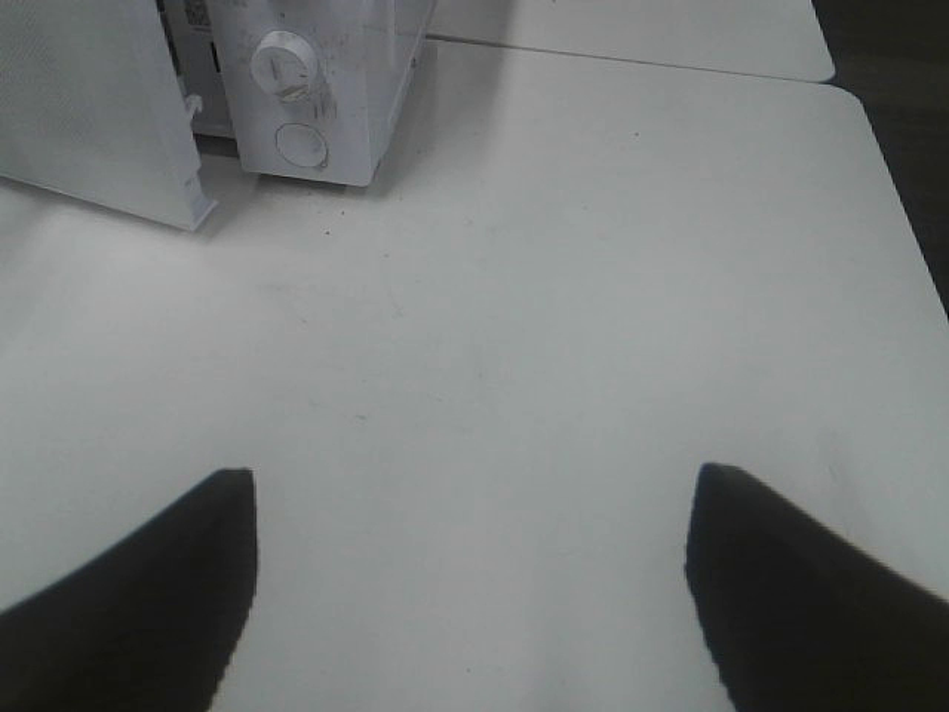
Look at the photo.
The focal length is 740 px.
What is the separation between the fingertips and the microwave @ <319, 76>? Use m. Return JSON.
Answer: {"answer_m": 0.405}
